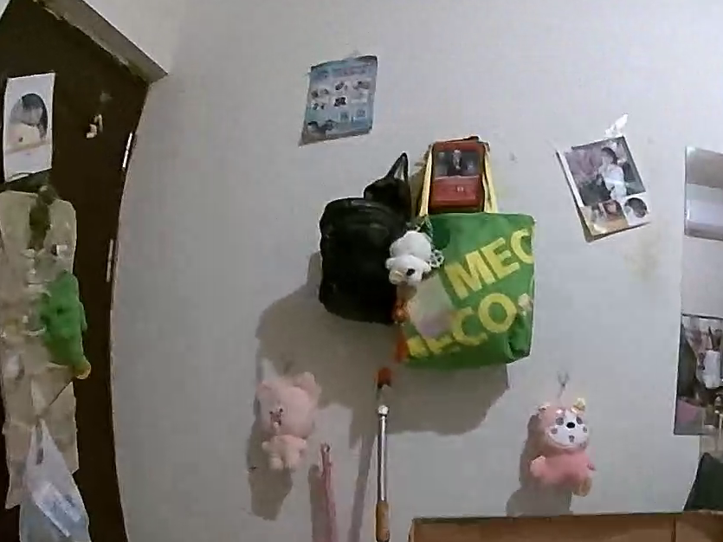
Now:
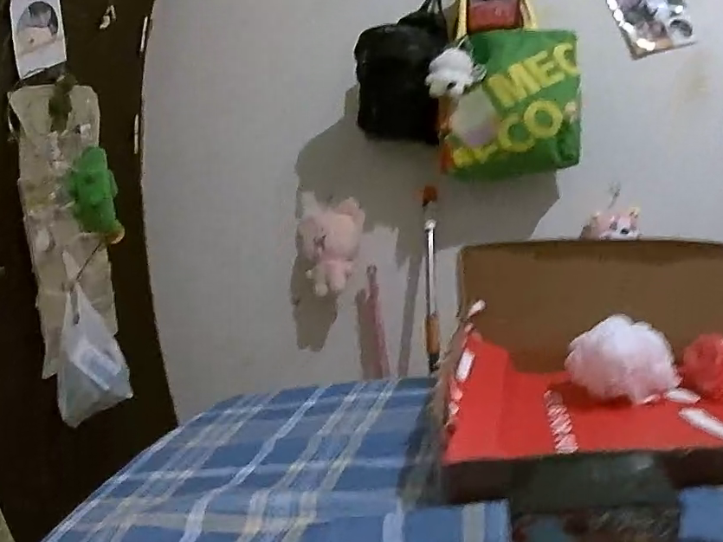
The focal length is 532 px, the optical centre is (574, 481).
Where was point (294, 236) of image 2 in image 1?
[253, 401]
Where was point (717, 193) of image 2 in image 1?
[663, 376]
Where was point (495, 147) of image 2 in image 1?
[449, 339]
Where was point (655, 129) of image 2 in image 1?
[605, 316]
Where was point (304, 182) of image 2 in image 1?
[264, 347]
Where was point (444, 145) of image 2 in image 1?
[400, 332]
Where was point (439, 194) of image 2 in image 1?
[393, 378]
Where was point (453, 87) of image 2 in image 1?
[412, 273]
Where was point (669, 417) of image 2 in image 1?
out of view
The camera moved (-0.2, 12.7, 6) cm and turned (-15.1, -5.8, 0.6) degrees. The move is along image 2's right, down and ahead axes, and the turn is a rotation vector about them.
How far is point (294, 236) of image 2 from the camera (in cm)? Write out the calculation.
Match in image 1: (253, 401)
Lens distortion: too large to triangulate
Depth ≈ 120.5 cm
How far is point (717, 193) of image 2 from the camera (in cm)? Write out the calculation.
Match in image 1: (663, 376)
Lens distortion: too large to triangulate
Depth ≈ 126.9 cm
